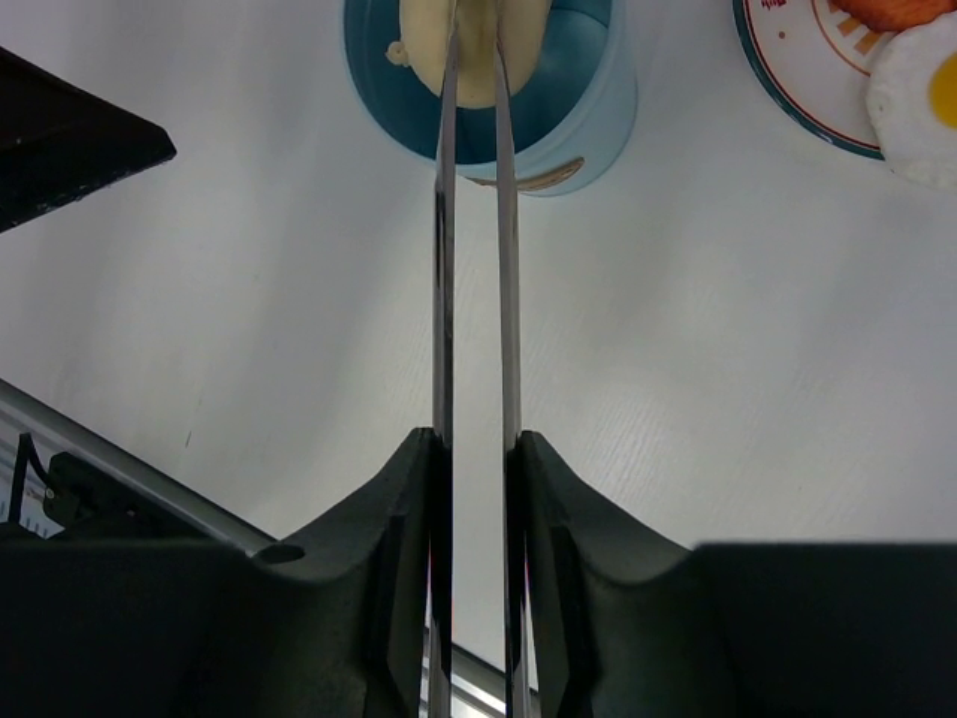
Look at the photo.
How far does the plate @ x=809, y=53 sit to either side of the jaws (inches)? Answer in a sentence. Measured sideways from the fingers, the position of the plate @ x=809, y=53 is 6.7 in to the right.
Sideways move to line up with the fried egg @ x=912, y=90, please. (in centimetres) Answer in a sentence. The sideways correction needed to align the end effector with the fried egg @ x=912, y=90 is 20.7 cm to the right.
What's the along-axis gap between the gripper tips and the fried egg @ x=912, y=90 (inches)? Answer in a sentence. The forward distance from the fingertips along the gripper's axis to the fried egg @ x=912, y=90 is 7.7 in.
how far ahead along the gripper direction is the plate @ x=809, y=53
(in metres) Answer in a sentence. Projected onto the approach axis, the distance from the fingertips to the plate @ x=809, y=53 comes to 0.232 m.
